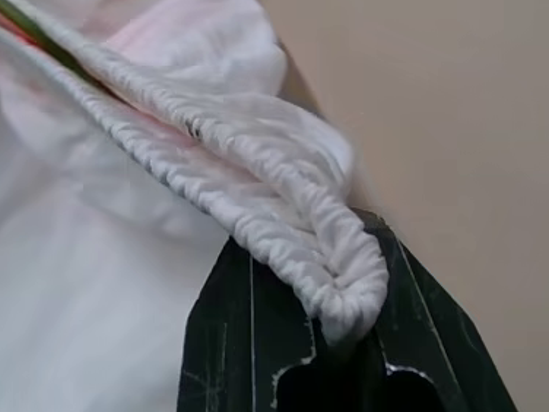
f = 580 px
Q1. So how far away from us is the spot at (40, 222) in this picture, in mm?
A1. ~231mm

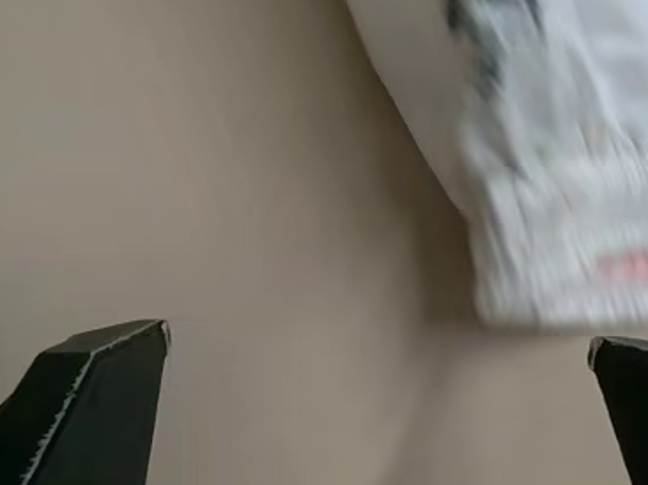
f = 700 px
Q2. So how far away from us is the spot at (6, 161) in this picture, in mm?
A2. ~119mm

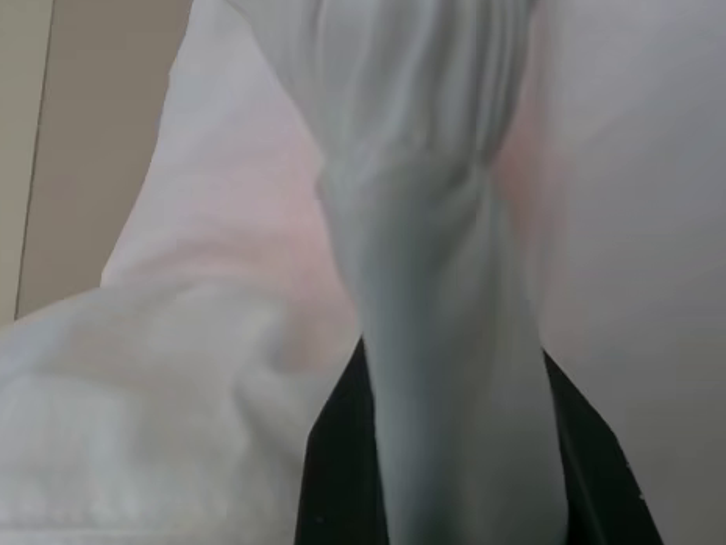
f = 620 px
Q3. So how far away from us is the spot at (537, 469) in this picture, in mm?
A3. ~63mm

